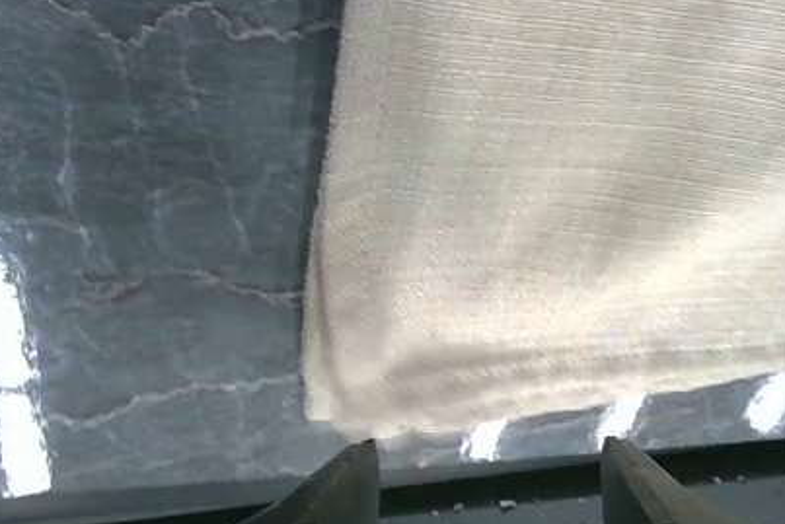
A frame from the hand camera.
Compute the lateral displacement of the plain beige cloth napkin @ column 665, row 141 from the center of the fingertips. Right by 1.5in
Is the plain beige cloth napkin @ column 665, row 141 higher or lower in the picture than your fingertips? Higher
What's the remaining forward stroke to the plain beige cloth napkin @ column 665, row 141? 2.4in
